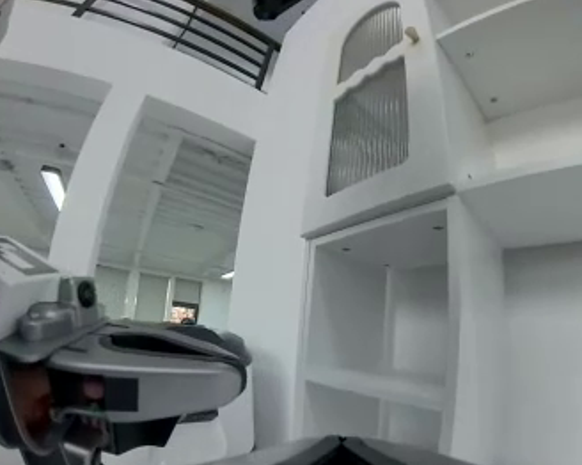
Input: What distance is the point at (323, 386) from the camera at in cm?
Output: 43.3 centimetres
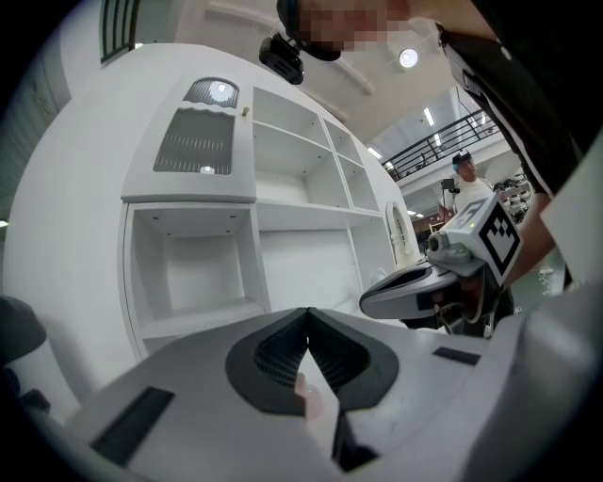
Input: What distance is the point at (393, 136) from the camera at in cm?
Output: 383.8 centimetres
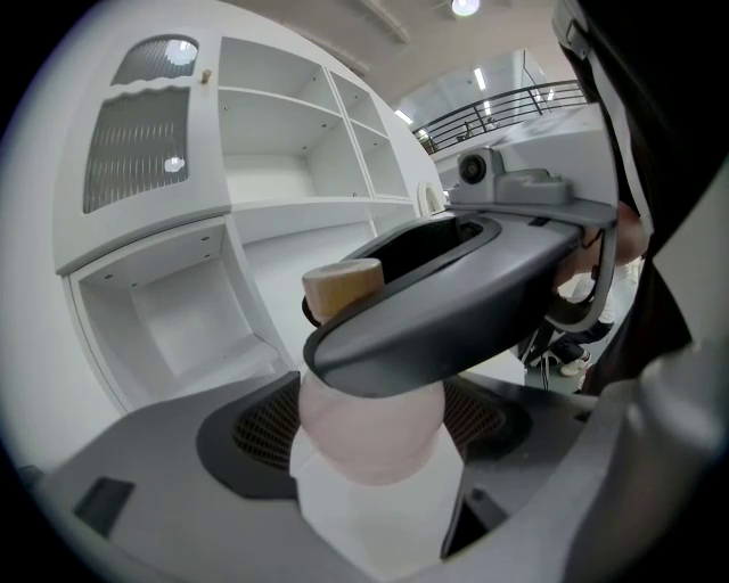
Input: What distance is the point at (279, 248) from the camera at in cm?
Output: 55.2 centimetres
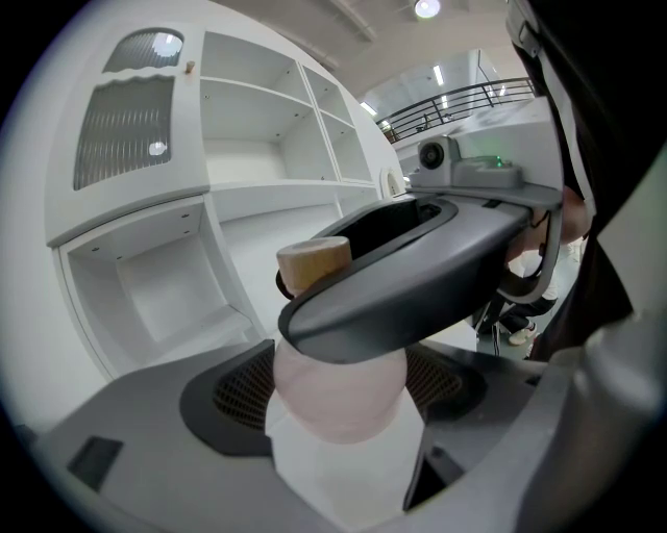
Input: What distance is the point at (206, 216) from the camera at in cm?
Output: 23.3 centimetres
